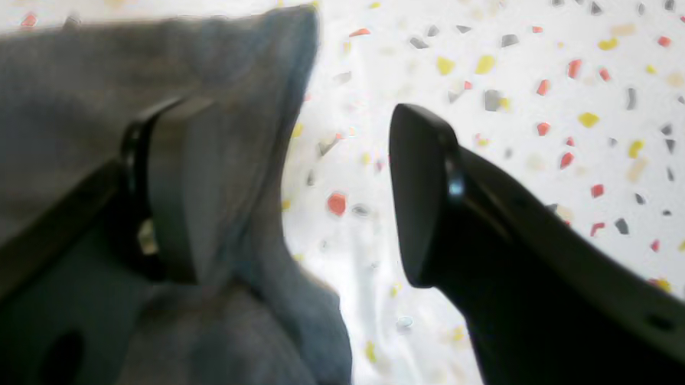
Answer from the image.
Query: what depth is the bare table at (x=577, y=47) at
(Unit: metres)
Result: 0.271 m
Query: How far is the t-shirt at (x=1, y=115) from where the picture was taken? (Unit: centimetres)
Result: 20.2 cm
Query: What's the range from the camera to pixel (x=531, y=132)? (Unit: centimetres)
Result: 26.6 cm
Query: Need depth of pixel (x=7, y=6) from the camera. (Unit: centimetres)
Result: 21.5 cm
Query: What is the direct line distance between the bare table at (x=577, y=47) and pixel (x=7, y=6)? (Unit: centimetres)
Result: 34.1 cm
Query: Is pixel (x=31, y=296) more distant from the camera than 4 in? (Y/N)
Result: N
